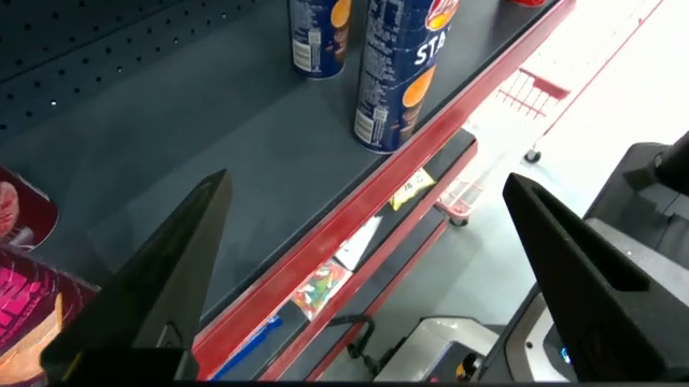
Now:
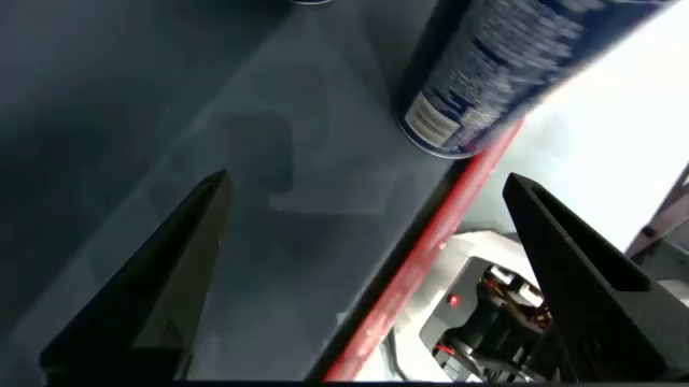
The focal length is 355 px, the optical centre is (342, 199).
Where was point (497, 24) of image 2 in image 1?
[372, 62]
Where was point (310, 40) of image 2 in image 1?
[310, 93]
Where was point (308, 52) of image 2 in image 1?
[307, 98]
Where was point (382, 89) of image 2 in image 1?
[344, 117]
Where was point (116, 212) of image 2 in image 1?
[190, 157]
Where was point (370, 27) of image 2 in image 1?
[343, 90]
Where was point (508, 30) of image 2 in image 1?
[376, 64]
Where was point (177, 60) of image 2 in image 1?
[238, 95]
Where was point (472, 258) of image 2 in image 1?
[452, 343]
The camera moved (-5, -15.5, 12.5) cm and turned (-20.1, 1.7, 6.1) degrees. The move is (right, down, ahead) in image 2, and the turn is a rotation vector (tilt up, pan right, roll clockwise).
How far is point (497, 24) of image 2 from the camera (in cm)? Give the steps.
Match in image 1: (372, 62)
Lens distortion: small
Corrected for the turn = (372, 62) rotated by (20.1, -1.7, -6.1) degrees = (341, -114)
Shift in x = 341 - 497 = -156 px
Pixels from centre = 341 - 342 = -1 px
Depth = (focal length * move right - pixels from centre * move ahead) / shift = (355 * (-5) - (-1) * 12.5) / (-156) = (-1775 - (-12.5)) / (-156) = -1762.5 / (-156) = 11.3 cm
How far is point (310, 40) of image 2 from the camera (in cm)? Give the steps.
Match in image 1: (310, 93)
Lens distortion: small
Corrected for the turn = (310, 93) rotated by (20.1, -1.7, -6.1) degrees = (271, -60)
Shift in y = -60 - 40 = -100 px
Pixels from centre = -60 - 199 = -259 px
Depth = (focal length * move down - pixels from centre * move ahead) / shift = (355 * (-15.5) - (-259) * 12.5) / (-100) = (-5502.5 - (-3237.5)) / (-100) = -2265 / (-100) = 22.6 cm
